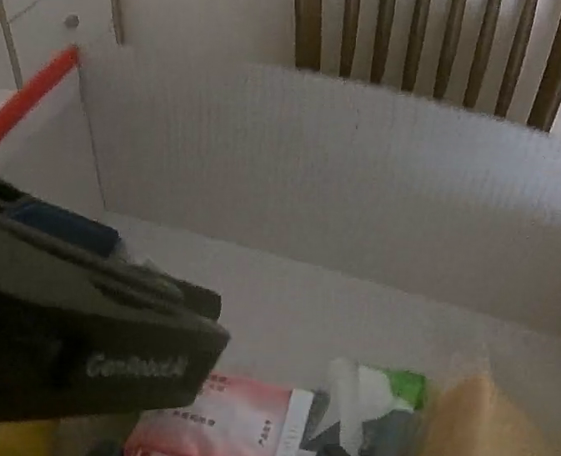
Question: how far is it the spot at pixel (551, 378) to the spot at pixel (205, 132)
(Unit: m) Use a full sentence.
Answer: The distance separating the spot at pixel (551, 378) and the spot at pixel (205, 132) is roughly 0.198 meters.

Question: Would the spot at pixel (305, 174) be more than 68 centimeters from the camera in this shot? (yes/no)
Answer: no

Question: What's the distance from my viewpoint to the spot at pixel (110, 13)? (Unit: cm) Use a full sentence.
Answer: The estimated depth of the spot at pixel (110, 13) from the camera is 104.7 centimeters.

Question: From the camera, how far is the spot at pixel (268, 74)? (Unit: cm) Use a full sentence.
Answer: The camera sees the spot at pixel (268, 74) at a depth of 24.9 centimeters.

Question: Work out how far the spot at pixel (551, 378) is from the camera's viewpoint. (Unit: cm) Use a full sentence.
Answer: Along the camera's viewing axis, the spot at pixel (551, 378) is 27.1 centimeters out.

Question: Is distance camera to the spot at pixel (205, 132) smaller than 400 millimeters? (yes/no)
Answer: yes

